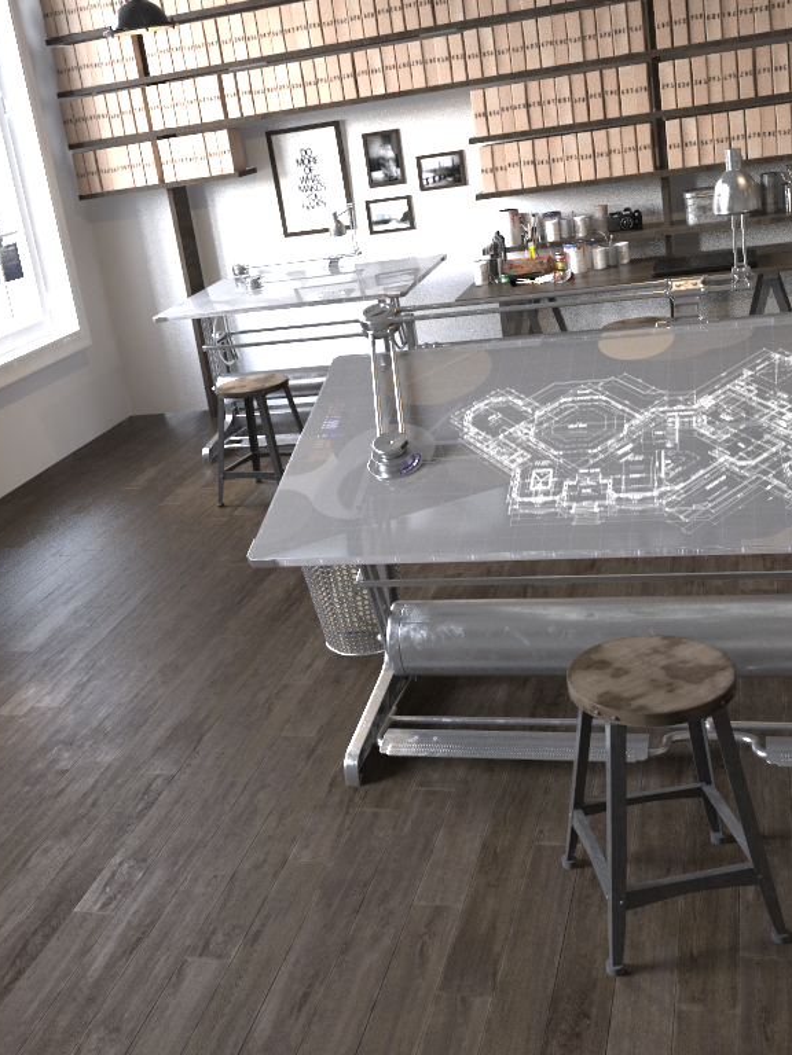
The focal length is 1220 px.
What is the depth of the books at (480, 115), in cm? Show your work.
Edge pixels: (476, 89), (483, 136)
True span ≈ 23.6 cm
Apparent span = √((483 - 476)² + (136 - 89)²) = 48 px
Depth = focal length · true span / apparent span = 1220 · 23.6 / 48 = 599.8 cm
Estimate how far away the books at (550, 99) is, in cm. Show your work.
Edge pixels: (547, 78), (551, 126)
True span ≈ 23.6 cm
Apparent span = √((551 - 547)² + (126 - 78)²) = 48 px
Depth = focal length · true span / apparent span = 1220 · 23.6 / 48 = 599.8 cm
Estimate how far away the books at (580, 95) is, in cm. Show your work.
Edge pixels: (577, 73), (582, 122)
True span ≈ 23.9 cm
Apparent span = √((582 - 577)² + (122 - 73)²) = 49 px
Depth = focal length · true span / apparent span = 1220 · 23.9 / 49 = 595.1 cm
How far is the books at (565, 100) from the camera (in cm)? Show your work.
Edge pixels: (561, 75), (565, 125)
True span ≈ 23.8 cm
Apparent span = √((565 - 561)² + (125 - 75)²) = 50 px
Depth = focal length · true span / apparent span = 1220 · 23.8 / 50 = 580.7 cm
